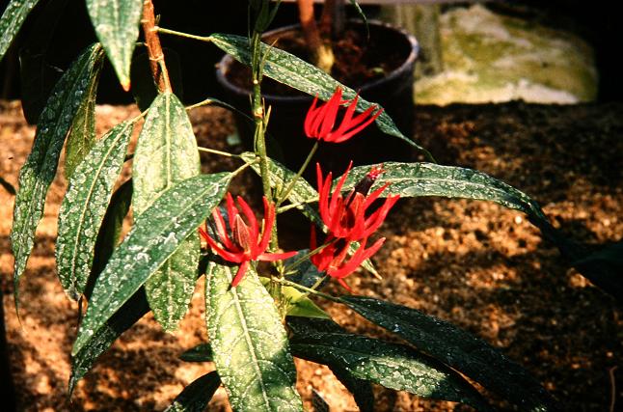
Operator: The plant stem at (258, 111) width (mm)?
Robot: 6mm
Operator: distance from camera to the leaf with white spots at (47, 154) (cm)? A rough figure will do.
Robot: 62cm
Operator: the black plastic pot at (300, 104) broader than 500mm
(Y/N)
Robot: N
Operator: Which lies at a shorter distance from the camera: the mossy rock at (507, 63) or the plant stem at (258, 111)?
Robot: the plant stem
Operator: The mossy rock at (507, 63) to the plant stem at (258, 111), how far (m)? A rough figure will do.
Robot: 0.92m
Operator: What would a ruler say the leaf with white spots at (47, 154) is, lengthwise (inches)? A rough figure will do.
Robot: 7in
